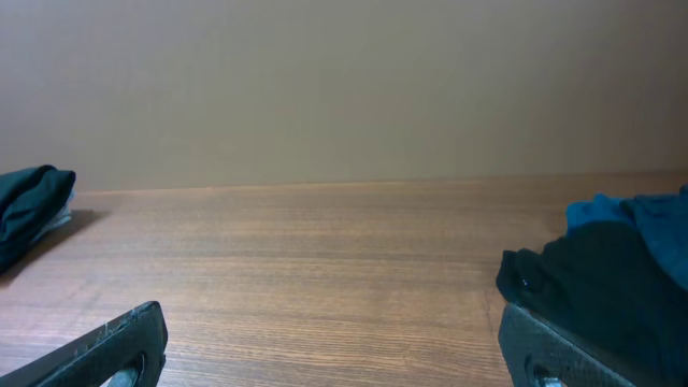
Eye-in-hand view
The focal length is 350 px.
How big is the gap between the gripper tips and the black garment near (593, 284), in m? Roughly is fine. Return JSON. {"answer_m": 0.32}
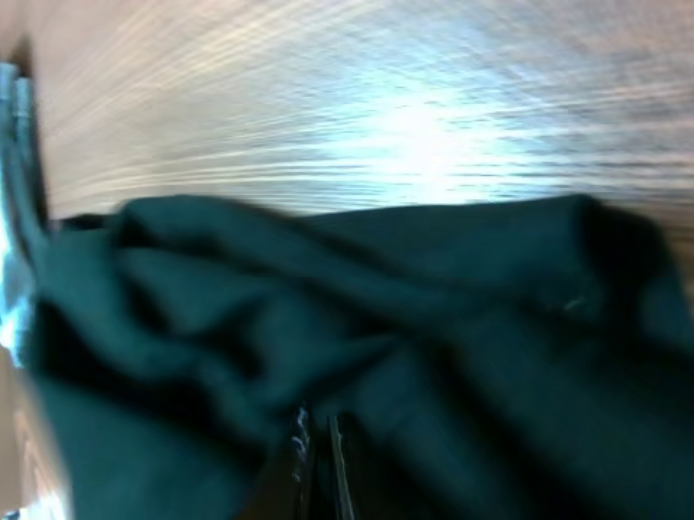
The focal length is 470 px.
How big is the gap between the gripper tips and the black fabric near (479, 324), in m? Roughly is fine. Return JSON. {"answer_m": 0.04}
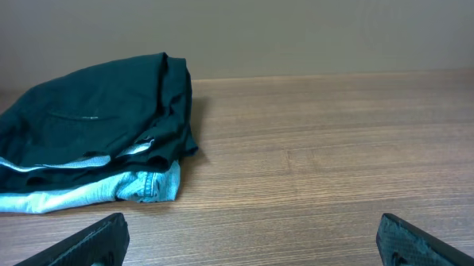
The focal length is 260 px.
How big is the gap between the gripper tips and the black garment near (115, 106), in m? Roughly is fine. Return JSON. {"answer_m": 0.37}
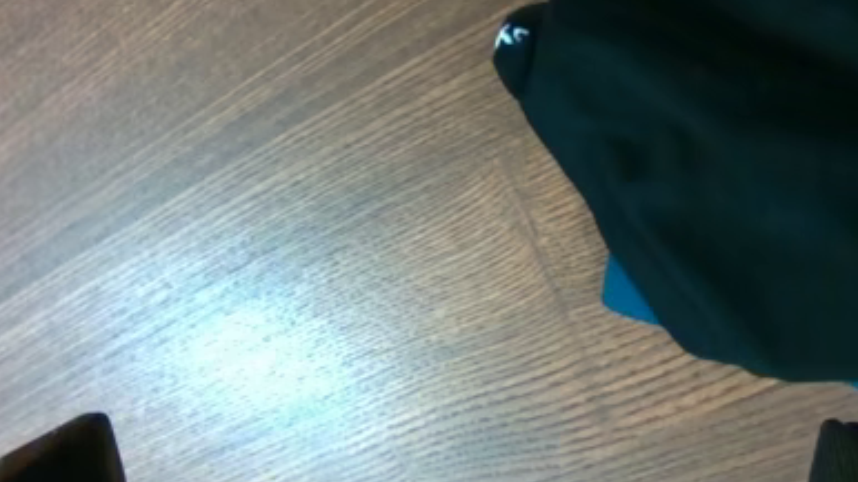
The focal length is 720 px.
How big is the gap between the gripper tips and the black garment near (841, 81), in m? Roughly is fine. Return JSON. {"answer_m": 0.15}
